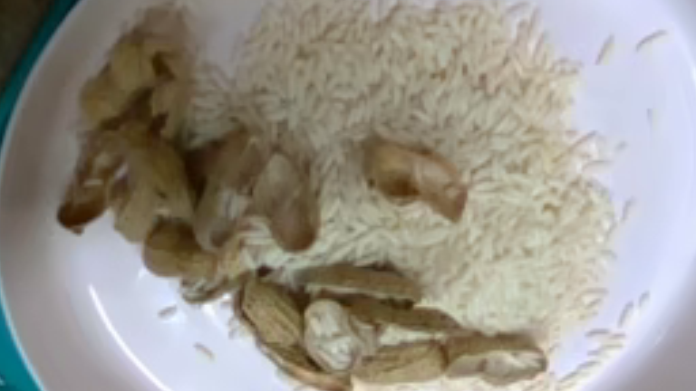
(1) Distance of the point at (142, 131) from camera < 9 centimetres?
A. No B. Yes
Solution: A.
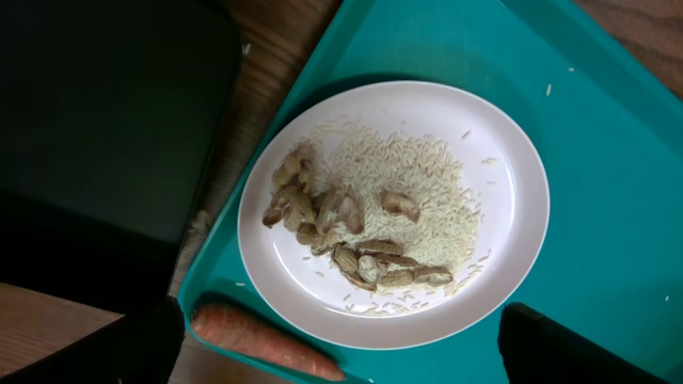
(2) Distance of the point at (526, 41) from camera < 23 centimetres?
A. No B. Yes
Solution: B.
